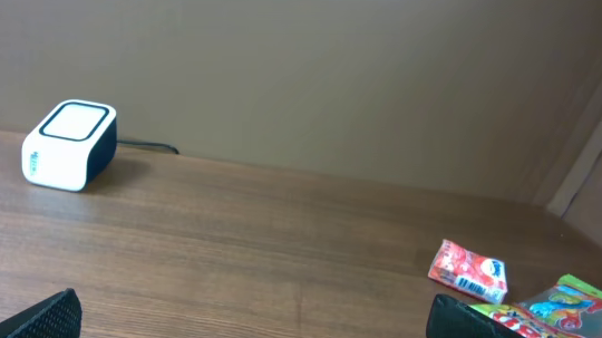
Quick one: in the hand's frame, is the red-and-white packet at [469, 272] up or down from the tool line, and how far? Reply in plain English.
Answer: The up/down move of the end effector in its own frame that lines it up with the red-and-white packet at [469, 272] is 18.9 cm down.
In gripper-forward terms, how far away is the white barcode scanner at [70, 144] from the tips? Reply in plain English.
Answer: Moving straight along its axis, the tool tip reaches the level of the white barcode scanner at [70, 144] after 36.4 cm.
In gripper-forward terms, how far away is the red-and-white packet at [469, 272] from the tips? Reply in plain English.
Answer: Moving straight along its axis, the tool tip reaches the level of the red-and-white packet at [469, 272] after 24.8 cm.
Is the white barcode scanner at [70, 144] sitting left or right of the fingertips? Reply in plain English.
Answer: Relative to the gripper, the white barcode scanner at [70, 144] is on the left.
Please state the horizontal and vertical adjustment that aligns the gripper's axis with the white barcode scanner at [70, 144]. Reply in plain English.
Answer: In the gripper frame, pointing the fingers straight at the white barcode scanner at [70, 144] calls for a shift of 23.8 cm left and 8.1 cm down.
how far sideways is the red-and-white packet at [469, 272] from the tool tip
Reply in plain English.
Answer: The off-center distance of the red-and-white packet at [469, 272] from the gripper centerline is 23.7 cm right.
